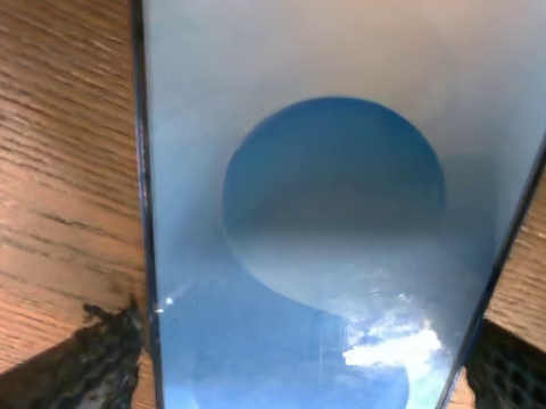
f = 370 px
For my depth test, please say which of the point at column 33, row 32 and the point at column 131, row 297 is the farther object. The point at column 131, row 297
How far from the camera would you say the point at column 501, row 195 is? 0.075 m
From the point at column 222, row 336, how far is the point at column 131, row 297? 0.026 m
What's the distance between the point at column 69, row 341 and the point at column 501, row 195? 0.096 m
The point at column 232, row 201: less than 0.14 m from camera? Yes
